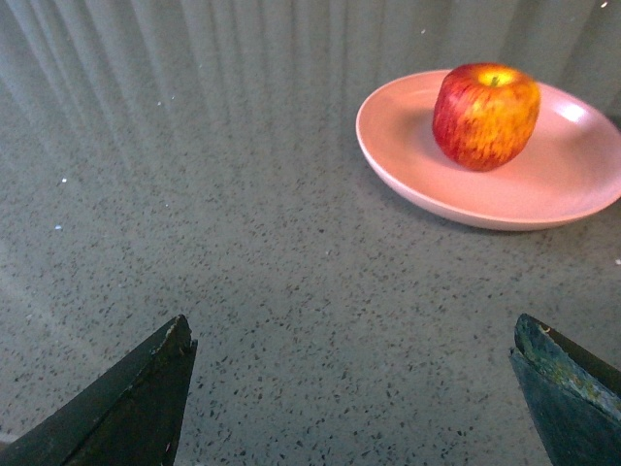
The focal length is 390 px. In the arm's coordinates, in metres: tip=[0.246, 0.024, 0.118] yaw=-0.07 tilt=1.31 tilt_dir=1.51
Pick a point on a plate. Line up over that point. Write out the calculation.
Plate: at (564, 179)
Where the gripper would land: (331, 447)
Offset right in the image ≈ 0.178 m
Offset up in the image ≈ 0.176 m
Image right, in the arm's axes = (cos(yaw), sin(yaw)) = (cos(-0.07), sin(-0.07)) = (0.998, -0.070)
Image up, in the arm's axes = (-sin(yaw), cos(yaw)) = (0.070, 0.998)
Move = offset right × image right + offset up × image up = 0.178 × (0.998, -0.070) + 0.176 × (0.070, 0.998) = (0.190, 0.163) m
New position = tip + move = (0.246, 0.024) + (0.190, 0.163) = (0.436, 0.187) m
Length of the move = √(0.190² + 0.163²) = 0.250 m
Lined up before moving (within 0.02 m)? 0.250 ≥ 0.02, so no
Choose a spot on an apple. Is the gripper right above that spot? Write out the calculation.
Apple: at (486, 111)
Where the gripper would land: (331, 447)
Offset right in the image ≈ 0.105 m
Offset up in the image ≈ 0.179 m
Image right, in the arm's axes = (cos(yaw), sin(yaw)) = (cos(-0.07), sin(-0.07)) = (0.998, -0.070)
Image up, in the arm's axes = (-sin(yaw), cos(yaw)) = (0.070, 0.998)
Move = offset right × image right + offset up × image up = 0.105 × (0.998, -0.070) + 0.179 × (0.070, 0.998) = (0.117, 0.171) m
New position = tip + move = (0.246, 0.024) + (0.117, 0.171) = (0.363, 0.195) m
Length of the move = √(0.117² + 0.171²) = 0.207 m
Lined up (within 0.02 m)? 0.207 ≥ 0.02, so no
